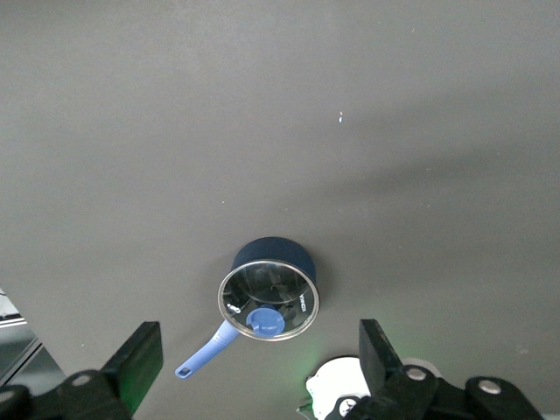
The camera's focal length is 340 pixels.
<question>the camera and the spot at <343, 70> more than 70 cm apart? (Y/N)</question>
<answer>N.</answer>
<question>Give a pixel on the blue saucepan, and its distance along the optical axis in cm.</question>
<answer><267, 297>, 59.0 cm</answer>
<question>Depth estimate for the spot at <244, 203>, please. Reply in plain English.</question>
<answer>Approximately 59.2 cm.</answer>
